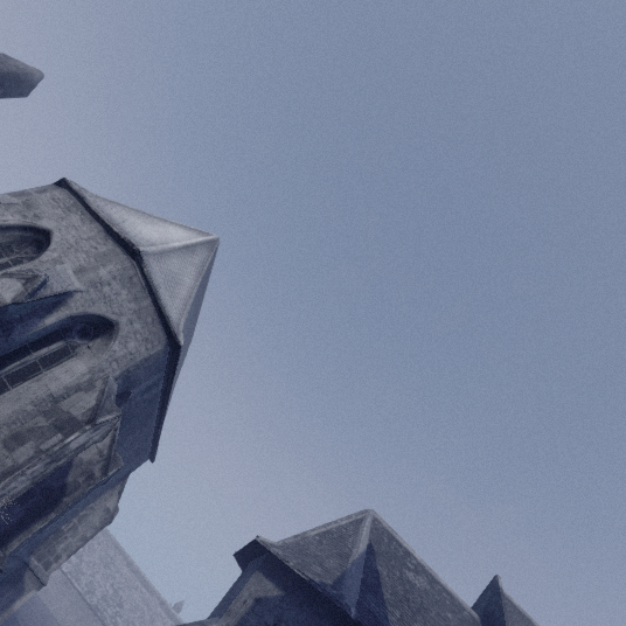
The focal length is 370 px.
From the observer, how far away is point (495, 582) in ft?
53.8

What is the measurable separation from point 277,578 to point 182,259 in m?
10.7

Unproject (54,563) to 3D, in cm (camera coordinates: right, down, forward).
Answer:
(-986, 953, 1501)

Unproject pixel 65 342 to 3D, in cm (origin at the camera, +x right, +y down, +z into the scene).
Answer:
(-580, 68, 906)

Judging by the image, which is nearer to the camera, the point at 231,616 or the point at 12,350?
the point at 12,350

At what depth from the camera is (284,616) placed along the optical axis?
37.4ft

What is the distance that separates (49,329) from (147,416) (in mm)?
5972

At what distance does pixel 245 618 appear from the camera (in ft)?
38.0

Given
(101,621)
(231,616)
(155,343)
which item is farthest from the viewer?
(101,621)

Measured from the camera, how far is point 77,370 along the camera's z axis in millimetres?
8938

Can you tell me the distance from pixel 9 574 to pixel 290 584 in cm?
1005

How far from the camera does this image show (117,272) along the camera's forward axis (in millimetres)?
9208

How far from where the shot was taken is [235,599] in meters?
12.1

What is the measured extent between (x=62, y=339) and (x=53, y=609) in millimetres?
55627

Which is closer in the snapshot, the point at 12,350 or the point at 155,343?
the point at 12,350

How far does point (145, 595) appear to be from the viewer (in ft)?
176

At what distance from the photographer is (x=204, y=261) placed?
1353 cm

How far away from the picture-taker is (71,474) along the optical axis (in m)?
10.4

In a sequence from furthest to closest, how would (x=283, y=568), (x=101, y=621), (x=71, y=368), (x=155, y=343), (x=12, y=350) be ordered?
1. (x=101, y=621)
2. (x=283, y=568)
3. (x=155, y=343)
4. (x=71, y=368)
5. (x=12, y=350)

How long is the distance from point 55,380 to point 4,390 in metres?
0.90

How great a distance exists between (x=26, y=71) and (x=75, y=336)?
1655cm

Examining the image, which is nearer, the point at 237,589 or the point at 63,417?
the point at 63,417

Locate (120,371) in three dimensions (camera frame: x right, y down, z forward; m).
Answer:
(-4.87, 1.47, 9.76)
